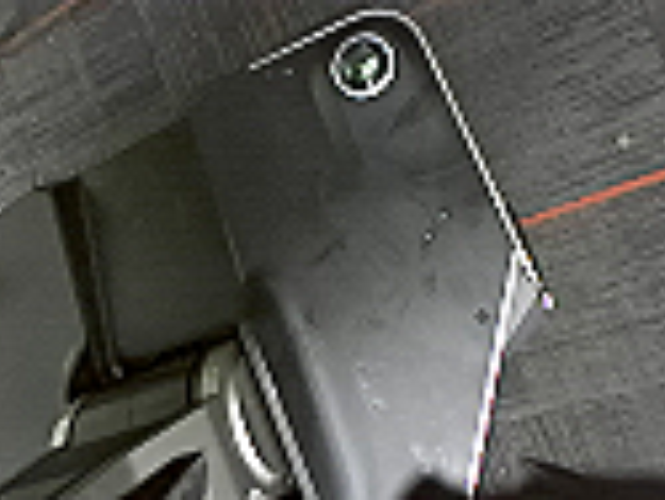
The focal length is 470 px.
Am I right that point (651,215) is closer to the camera than point (2,316), or not? Format: JSON
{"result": false}
What depth would a depth sensor at the camera report for the floor seen at (646,279), in cm? Format: JSON
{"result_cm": 60.3}
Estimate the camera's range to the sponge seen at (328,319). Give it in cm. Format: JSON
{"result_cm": null}
Estimate how far from the lens point (39,204) is. Give it in cm. Format: JSON
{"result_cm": 48.5}
